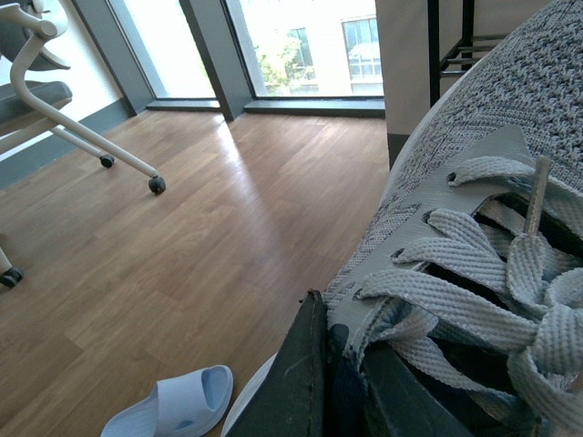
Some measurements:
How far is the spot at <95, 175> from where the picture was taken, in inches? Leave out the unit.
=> 66.4
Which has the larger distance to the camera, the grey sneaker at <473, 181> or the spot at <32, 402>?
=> spot at <32, 402>
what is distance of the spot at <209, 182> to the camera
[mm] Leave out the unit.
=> 1316
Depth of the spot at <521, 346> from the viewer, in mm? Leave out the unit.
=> 72
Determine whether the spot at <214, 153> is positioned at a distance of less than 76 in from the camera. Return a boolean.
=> true
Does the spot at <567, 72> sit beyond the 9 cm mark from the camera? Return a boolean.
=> true
